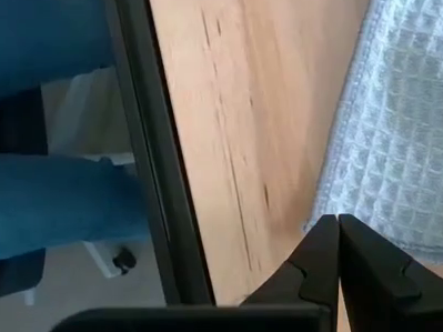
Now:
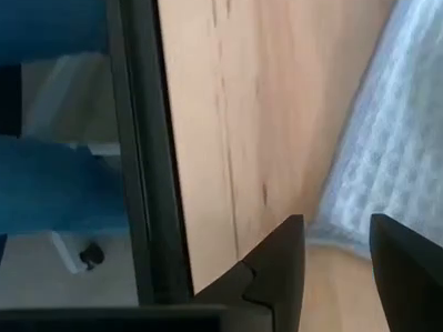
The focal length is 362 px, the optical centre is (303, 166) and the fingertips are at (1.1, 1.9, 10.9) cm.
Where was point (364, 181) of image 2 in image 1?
[353, 177]
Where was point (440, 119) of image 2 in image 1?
[417, 115]
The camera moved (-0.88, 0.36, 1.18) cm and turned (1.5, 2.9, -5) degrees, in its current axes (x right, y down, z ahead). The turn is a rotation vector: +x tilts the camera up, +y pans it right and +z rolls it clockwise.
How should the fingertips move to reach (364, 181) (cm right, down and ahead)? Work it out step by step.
Same point in image 1: (353, 177)
Lens distortion: small
With the camera's turn undone = (353, 177) rotated by (-1.5, -2.9, 5) degrees = (333, 190)
Shift in x = 333 - 364 = -31 px
Pixels from centre = 333 - 303 = 30 px
Depth = (focal length * move right - pixels from centre * move ahead) / shift = (362 * (-0.88) - 30 * 1.18) / (-31) = (-318.56 - 35.4) / (-31) = -353.96 / (-31) = 11.4 cm
Right of the camera = (x - centre x) * depth / focal length = (364 - 303) * 11.4 / 362 = 1.9 cm
Down from the camera = (y - centre y) * depth / focal length = (181 - 166) * 11.4 / 362 = 0.5 cm
Offset = (right, down, depth) - fingertips = (1.9, 0.5, 11.4) - (1.1, 1.9, 10.9) = (0.8, -1.4, 0.5) cm
Would closing now pinch that exact spot? maybe
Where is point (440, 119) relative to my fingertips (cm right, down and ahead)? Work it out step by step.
Same point in image 1: (417, 115)
Lens distortion: small
With the camera's turn undone = (417, 115) rotated by (-1.5, -2.9, 5) degrees = (400, 134)
Shift in x = 400 - 440 = -40 px
Pixels from centre = 400 - 303 = 97 px
Depth = (focal length * move right - pixels from centre * move ahead) / shift = (362 * (-0.88) - 97 * 1.18) / (-40) = (-318.56 - 114.46) / (-40) = -433.02 / (-40) = 10.8 cm
Right of the camera = (x - centre x) * depth / focal length = (440 - 303) * 10.8 / 362 = 4.1 cm
Down from the camera = (y - centre y) * depth / focal length = (119 - 166) * 10.8 / 362 = -1.4 cm
Offset = (right, down, depth) - fingertips = (4.1, -1.4, 10.8) - (1.1, 1.9, 10.9) = (3.0, -3.3, -0.1) cm
Would closing now pinch that exact spot? no
